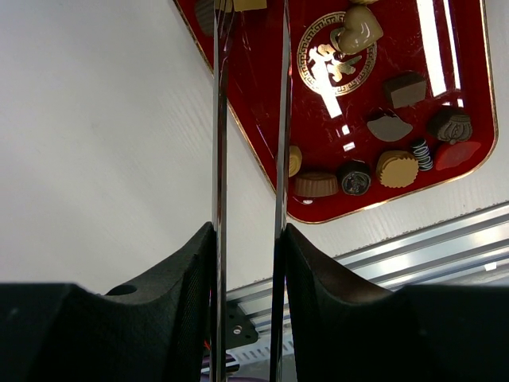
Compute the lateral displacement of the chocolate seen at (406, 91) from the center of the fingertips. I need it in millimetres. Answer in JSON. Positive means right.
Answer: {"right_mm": 105}
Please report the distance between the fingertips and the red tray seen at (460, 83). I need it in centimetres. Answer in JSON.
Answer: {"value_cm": 19.0}
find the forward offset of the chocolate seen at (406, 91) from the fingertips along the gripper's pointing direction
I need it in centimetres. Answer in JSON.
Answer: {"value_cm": 10.2}
